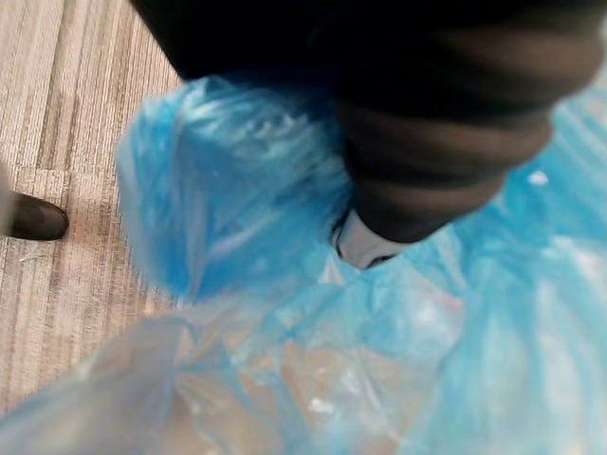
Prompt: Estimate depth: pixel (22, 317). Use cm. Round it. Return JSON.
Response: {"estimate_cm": 49}

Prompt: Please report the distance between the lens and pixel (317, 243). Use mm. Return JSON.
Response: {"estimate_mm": 119}

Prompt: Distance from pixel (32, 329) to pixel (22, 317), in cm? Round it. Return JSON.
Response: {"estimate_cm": 3}

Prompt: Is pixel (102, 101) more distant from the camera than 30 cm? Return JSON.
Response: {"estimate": true}

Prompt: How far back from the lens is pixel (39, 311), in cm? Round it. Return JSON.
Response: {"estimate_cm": 50}

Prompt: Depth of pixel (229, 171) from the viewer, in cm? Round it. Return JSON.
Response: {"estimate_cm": 9}

